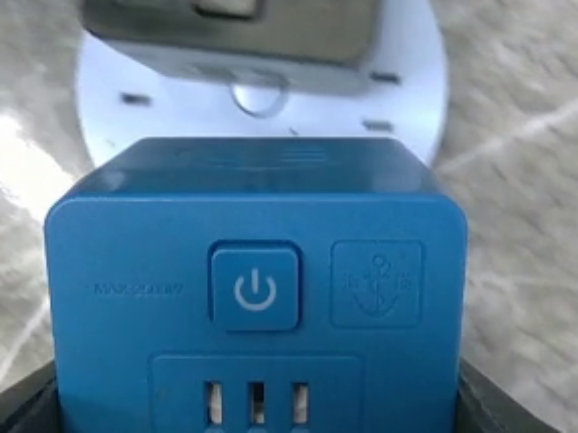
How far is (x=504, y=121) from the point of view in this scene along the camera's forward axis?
0.24 metres

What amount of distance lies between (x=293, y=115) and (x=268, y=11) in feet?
0.21

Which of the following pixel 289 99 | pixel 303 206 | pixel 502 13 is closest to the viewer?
pixel 303 206

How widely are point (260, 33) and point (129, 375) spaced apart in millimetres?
74

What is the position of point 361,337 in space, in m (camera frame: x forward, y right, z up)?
(0.112, 0.010, -0.017)

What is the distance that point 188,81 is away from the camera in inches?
8.59

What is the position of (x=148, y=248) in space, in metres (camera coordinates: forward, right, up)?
(0.110, -0.019, -0.005)

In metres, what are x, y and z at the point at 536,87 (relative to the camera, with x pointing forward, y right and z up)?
(0.240, 0.074, 0.038)

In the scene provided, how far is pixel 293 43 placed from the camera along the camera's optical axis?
15.6 cm

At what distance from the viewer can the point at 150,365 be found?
113mm

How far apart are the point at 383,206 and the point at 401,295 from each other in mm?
13

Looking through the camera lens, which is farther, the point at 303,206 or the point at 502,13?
the point at 502,13

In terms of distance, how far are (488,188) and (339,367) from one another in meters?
0.14

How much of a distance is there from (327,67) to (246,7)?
20 millimetres

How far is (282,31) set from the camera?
156 millimetres

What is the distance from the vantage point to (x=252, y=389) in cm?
11.6

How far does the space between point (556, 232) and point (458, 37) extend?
6.6 centimetres

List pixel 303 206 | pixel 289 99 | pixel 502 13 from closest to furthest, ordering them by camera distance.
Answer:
1. pixel 303 206
2. pixel 289 99
3. pixel 502 13

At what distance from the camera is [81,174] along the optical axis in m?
0.25

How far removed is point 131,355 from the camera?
113 millimetres

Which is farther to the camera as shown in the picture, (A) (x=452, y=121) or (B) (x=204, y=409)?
(A) (x=452, y=121)

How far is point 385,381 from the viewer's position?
0.373 ft

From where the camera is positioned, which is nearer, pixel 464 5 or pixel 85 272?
pixel 85 272
